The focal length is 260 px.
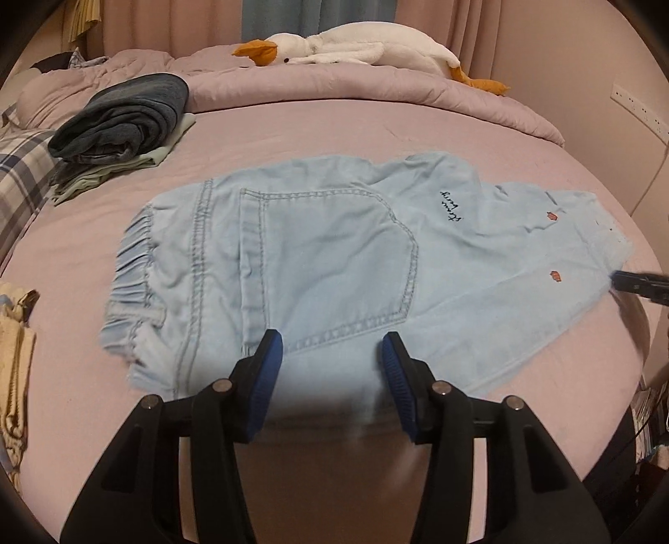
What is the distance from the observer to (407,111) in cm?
42.9

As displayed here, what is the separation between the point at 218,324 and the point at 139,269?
7.3 cm

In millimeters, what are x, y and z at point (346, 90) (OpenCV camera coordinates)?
(23, -374, 428)

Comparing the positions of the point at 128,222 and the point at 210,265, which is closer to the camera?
the point at 210,265

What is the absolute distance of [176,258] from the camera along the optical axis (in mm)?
137

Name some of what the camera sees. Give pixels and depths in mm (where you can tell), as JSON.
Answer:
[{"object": "white goose plush", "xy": [354, 46]}, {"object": "rolled quilt", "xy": [376, 88], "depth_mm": 437}, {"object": "pink bed", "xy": [334, 125], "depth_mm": 329}]

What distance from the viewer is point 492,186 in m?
0.234

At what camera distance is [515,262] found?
170 millimetres

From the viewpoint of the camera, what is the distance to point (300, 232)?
0.155 metres

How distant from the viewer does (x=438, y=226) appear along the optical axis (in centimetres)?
17.8

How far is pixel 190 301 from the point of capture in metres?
0.125

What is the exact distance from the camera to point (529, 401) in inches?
4.32

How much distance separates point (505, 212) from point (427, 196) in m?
0.093

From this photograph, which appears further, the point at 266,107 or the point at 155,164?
the point at 266,107

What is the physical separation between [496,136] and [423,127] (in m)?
0.228

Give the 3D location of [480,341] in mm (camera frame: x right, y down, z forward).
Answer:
(86, 41, 130)

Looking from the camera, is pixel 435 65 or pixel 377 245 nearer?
pixel 377 245

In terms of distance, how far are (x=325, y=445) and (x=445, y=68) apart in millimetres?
929
